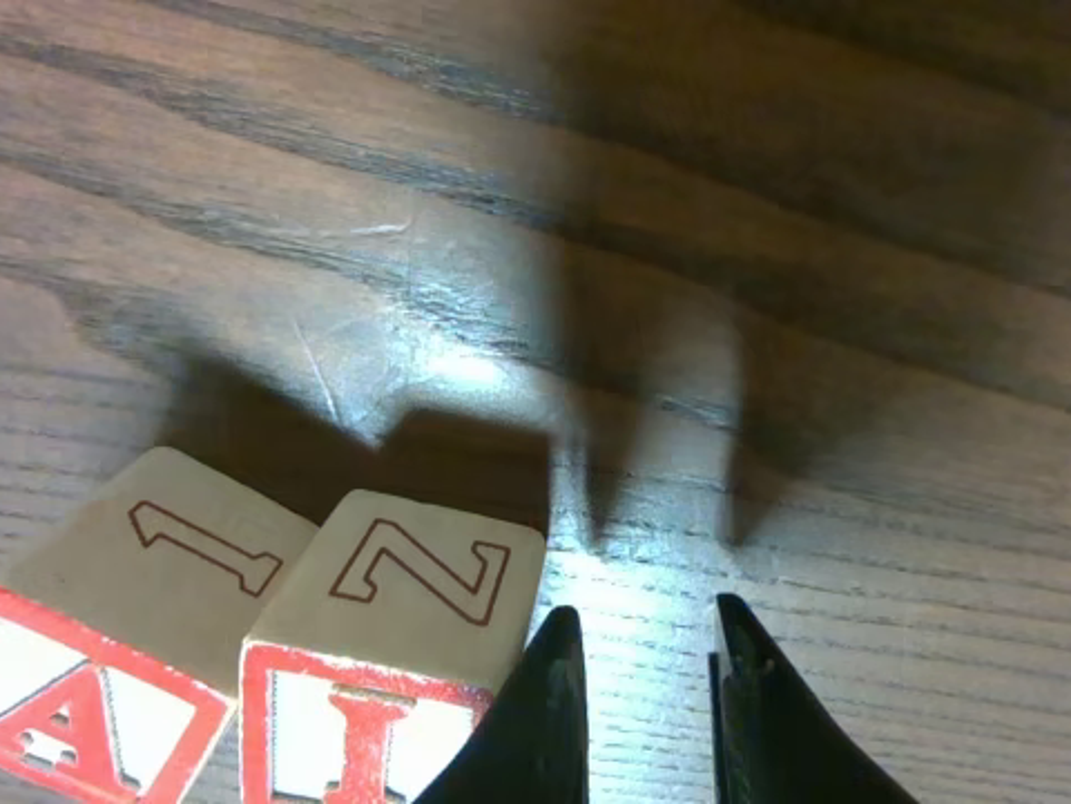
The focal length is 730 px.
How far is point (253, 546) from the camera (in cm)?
9.8
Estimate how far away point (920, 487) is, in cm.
10.0
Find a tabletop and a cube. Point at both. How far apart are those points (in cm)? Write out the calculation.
Tabletop: at (994, 336), depth ≈ 9.0 cm
Cube: at (101, 648), depth ≈ 8.4 cm
Offset in the image plane ≈ 11.3 cm
Depth offset = 9.0 - 8.4 = 0.6 cm
Total distance = √(offset in the image plane² + depth offset²) = √(11.3² + 0.6²) = 11.3 cm
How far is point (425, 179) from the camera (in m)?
0.085
